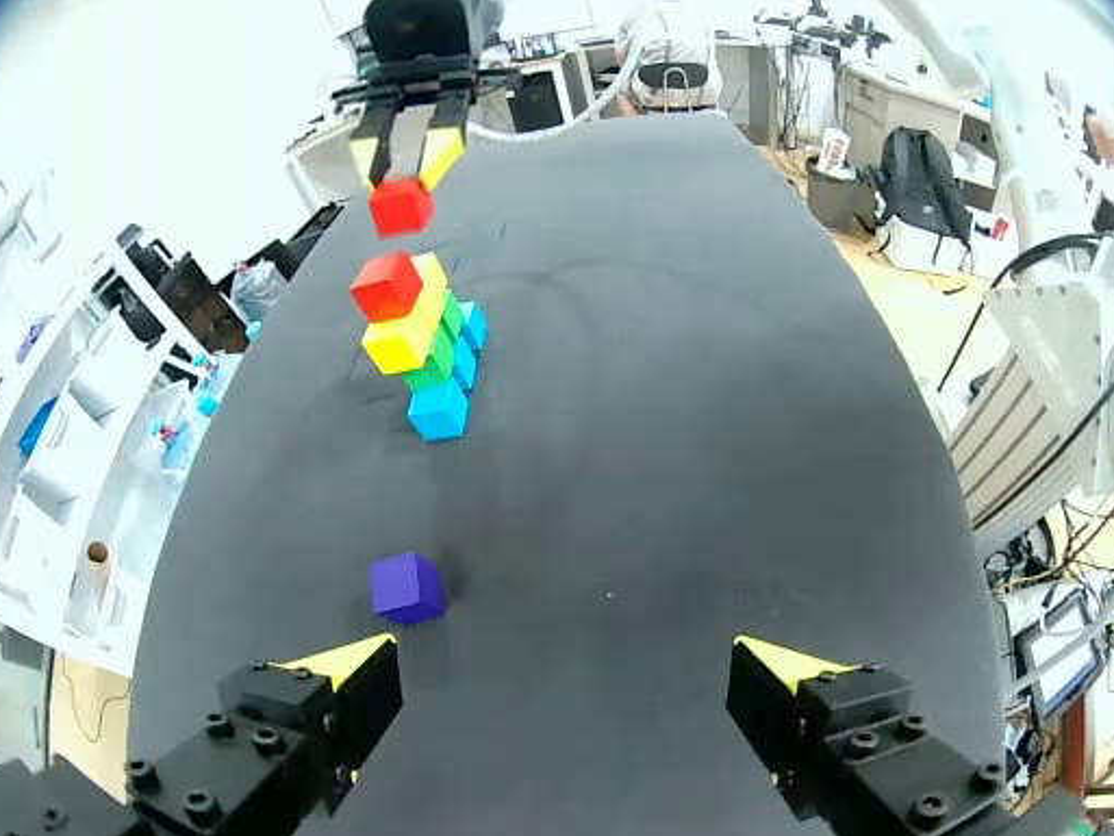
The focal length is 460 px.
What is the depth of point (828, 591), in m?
0.21
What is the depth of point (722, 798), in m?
0.17
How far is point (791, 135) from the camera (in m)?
1.86
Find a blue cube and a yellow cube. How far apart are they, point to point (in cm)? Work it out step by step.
Blue cube: at (437, 413), depth: about 29.3 cm
Yellow cube: at (398, 346), depth: about 25.2 cm
Difference in the image plane: about 3.9 cm
Depth difference = 29.3 - 25.2 = 4.1 cm
Total distance = sqrt(difference in the image plane^2 + depth difference^2) = sqrt(3.9^2 + 4.1^2) = 5.7 cm
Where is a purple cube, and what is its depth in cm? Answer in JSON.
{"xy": [407, 591], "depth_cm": 22.8}
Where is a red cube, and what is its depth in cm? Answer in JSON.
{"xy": [389, 283], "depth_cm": 23.0}
